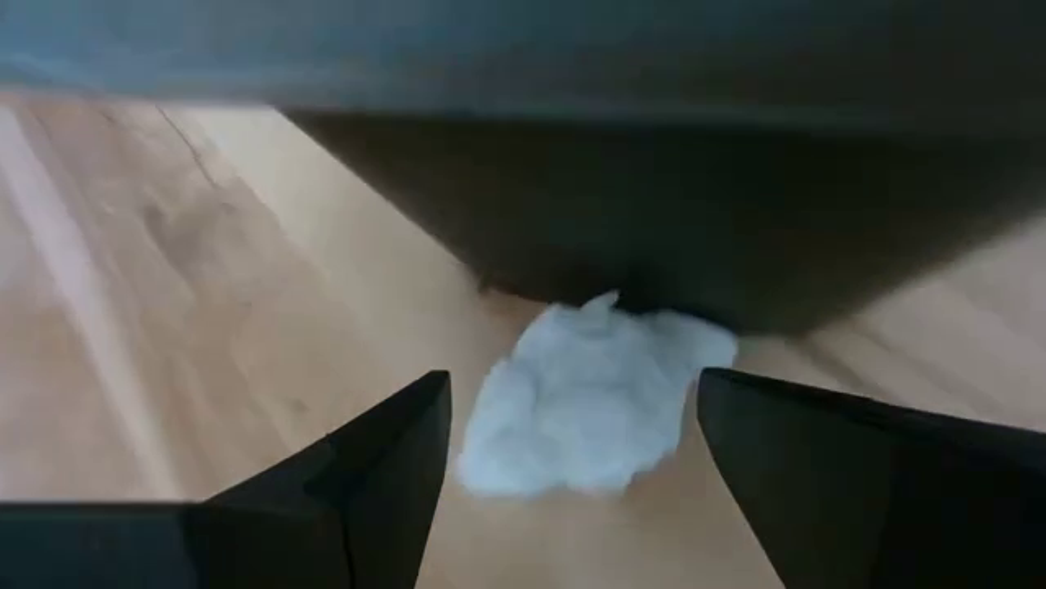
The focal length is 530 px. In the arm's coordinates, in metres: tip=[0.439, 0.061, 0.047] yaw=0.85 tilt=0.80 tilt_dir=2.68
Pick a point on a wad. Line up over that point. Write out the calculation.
Wad: at (592, 406)
Going straight down, the gripper lands at: (593, 411)
Error right in the picture ≈ 0.000 m
Error up in the picture ≈ 0.001 m
Picture right, in the arm's axes = (cos(yaw), sin(yaw)) = (cos(0.85), sin(0.85)) = (0.660, 0.751)
Picture up, in the arm's axes = (-sin(yaw), cos(yaw)) = (-0.751, 0.660)
Move = error right × picture right + error up × picture up = 0.000 × (0.660, 0.751) + 0.001 × (-0.751, 0.660) = (-0.001, 0.001) m
New position = tip + move = (0.439, 0.061) + (-0.001, 0.001) = (0.438, 0.062) m
Distance to move = √((-0.001)² + 0.001²) = 0.001 m
Lined up already (within 0.02 m)? 0.001 < 0.02, so yes
